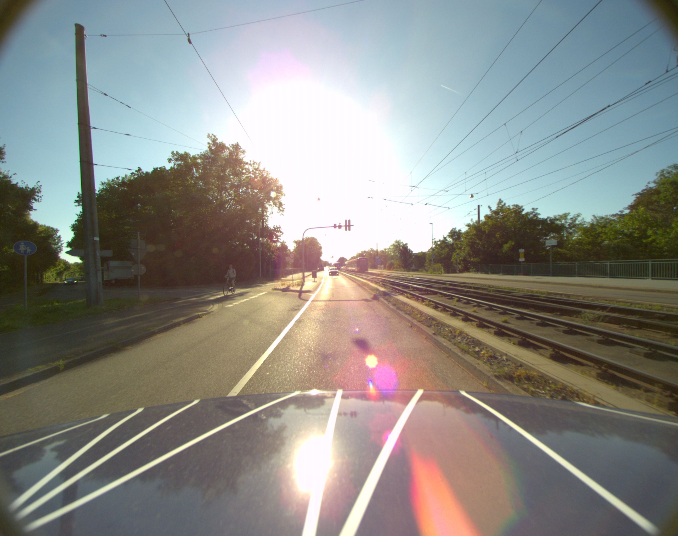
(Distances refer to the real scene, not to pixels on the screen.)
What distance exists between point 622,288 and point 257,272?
3559cm

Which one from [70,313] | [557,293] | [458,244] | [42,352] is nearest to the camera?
[42,352]

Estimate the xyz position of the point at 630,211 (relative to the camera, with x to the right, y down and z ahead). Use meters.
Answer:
(36.02, -7.36, 29.61)

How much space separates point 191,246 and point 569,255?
46938 millimetres

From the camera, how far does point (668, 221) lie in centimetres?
2587

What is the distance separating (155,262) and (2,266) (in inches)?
645

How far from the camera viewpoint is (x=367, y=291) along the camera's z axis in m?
14.3

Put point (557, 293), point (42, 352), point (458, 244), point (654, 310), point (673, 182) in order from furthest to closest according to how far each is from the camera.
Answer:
point (458, 244) > point (673, 182) > point (557, 293) > point (654, 310) > point (42, 352)

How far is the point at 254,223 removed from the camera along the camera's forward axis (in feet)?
119

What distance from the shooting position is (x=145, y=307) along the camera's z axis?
35.9 feet

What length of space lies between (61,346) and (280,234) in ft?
118

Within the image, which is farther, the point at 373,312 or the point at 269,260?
the point at 269,260

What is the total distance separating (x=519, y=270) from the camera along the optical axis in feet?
98.2

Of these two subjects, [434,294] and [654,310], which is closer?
[654,310]

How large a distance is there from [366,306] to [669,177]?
1599 inches

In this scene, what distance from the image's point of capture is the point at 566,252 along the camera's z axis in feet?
103

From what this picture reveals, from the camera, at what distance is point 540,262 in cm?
2982

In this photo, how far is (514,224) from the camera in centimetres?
3118

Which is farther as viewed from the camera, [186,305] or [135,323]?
[186,305]

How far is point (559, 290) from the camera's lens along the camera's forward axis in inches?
487

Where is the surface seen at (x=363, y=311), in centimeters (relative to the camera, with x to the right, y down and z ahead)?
(89, 151, 888)

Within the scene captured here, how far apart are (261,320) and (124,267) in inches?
1532

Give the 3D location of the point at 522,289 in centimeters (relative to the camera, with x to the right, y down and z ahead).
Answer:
(957, 99, 1248)
